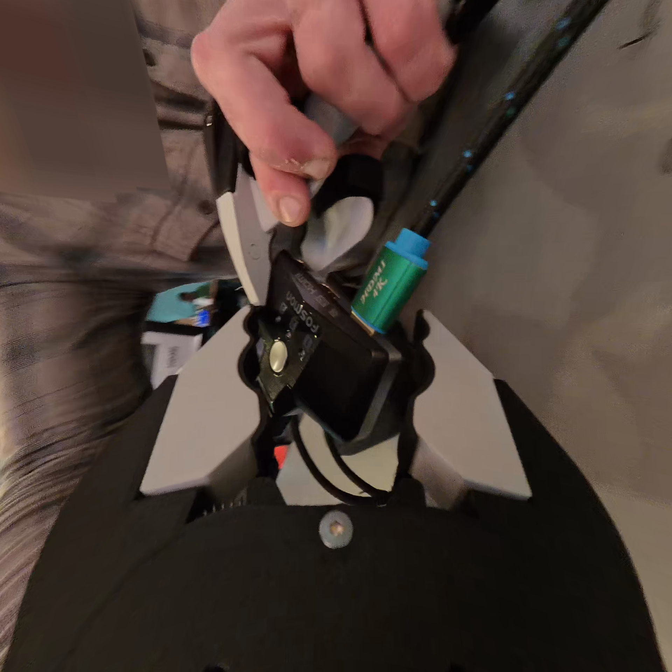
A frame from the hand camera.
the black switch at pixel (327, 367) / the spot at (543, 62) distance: 0.100 meters
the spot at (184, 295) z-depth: 3.824 meters
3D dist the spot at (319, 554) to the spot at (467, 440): 0.043 meters
